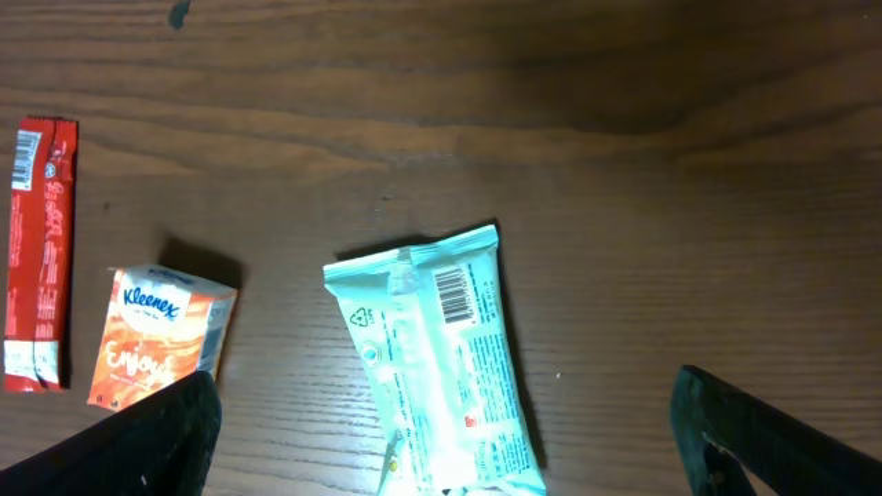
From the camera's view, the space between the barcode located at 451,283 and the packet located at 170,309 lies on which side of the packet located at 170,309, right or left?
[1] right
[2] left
[1] right
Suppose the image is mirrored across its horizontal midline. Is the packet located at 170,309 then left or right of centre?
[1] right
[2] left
[2] left
